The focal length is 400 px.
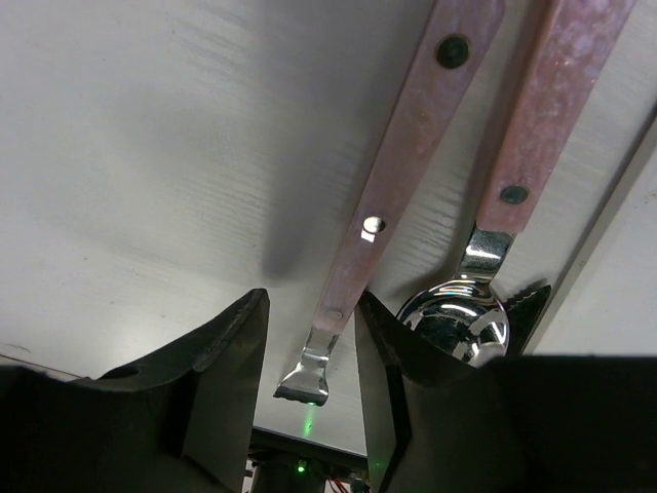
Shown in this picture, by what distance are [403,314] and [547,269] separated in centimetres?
4.7

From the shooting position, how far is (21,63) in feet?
0.318

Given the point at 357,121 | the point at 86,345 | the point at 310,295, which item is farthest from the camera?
the point at 86,345

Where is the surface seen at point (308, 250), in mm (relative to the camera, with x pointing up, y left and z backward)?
(1, 5, -135)

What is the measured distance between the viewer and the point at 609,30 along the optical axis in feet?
0.219

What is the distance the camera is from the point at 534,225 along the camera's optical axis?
0.366 ft

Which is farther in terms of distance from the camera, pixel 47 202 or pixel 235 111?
pixel 47 202

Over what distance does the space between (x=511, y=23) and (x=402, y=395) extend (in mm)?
67

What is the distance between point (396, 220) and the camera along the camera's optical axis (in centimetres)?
11.0

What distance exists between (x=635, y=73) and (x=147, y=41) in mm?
102

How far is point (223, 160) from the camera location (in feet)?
0.365

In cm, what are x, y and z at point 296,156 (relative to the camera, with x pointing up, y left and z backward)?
(2.6, 0.8, -10.7)

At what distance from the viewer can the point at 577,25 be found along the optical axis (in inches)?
2.63

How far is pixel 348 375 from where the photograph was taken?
0.690ft

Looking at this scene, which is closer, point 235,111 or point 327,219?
point 235,111

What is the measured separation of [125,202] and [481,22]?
4.48 inches

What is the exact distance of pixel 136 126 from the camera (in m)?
0.106

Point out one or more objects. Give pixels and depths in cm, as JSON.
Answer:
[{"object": "reddish handle", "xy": [411, 155], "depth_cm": 9.4}, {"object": "spoon bowl", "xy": [456, 314], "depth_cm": 13.1}]
